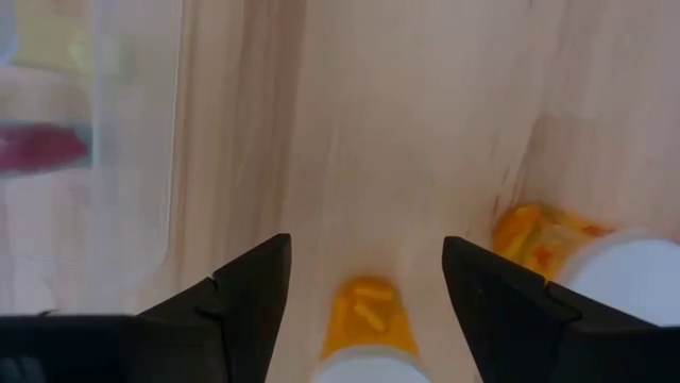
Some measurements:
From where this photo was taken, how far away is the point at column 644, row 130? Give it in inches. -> 6.2
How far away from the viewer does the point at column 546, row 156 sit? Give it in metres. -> 0.162
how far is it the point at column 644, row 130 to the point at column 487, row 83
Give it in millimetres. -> 77
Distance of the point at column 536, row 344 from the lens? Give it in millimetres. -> 65
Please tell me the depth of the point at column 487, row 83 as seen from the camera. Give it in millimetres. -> 158
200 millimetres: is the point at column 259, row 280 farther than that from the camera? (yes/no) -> No.
